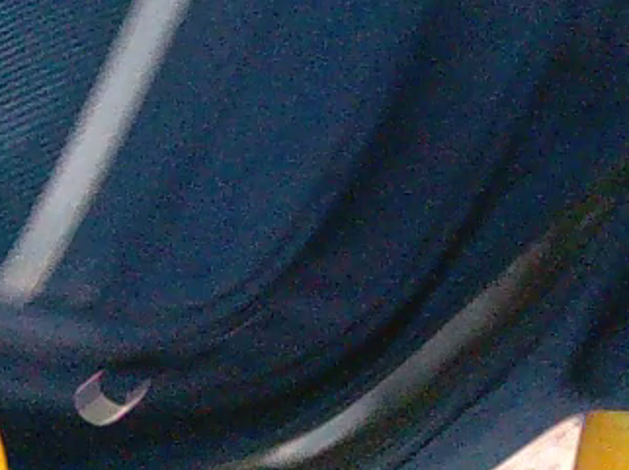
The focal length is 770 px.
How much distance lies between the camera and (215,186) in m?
0.162

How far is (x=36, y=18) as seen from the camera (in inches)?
6.73

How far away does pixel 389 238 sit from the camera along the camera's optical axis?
16.7 cm

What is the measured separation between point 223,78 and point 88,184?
0.037m

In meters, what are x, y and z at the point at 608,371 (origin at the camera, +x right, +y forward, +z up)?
(0.070, 0.189, -0.032)

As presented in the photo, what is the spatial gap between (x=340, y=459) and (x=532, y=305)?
0.175 ft

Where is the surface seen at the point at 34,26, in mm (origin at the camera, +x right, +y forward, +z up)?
(-65, 171, 48)

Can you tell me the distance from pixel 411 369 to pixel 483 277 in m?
0.025

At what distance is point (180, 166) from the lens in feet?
0.534

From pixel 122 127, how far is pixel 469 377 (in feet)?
0.305

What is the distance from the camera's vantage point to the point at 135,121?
16.4cm

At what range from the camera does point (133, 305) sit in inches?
6.36

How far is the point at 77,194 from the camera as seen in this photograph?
16.3 cm

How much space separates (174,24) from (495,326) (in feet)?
0.318

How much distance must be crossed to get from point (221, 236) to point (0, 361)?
0.059 metres

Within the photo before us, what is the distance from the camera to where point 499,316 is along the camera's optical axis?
0.558ft

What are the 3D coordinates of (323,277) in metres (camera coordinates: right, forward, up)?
(0.002, 0.167, -0.009)

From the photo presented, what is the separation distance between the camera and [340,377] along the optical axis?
0.171 meters
